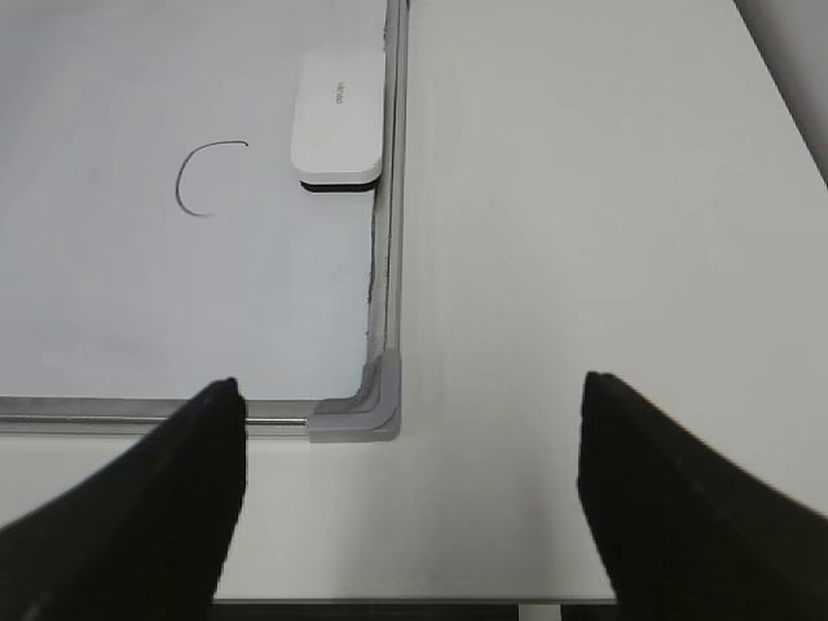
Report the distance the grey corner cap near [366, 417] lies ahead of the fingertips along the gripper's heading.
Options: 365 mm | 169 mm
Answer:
169 mm
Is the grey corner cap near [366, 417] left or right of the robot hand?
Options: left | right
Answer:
left
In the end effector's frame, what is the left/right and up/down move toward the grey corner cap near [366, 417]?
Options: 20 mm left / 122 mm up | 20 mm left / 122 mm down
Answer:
20 mm left / 122 mm down
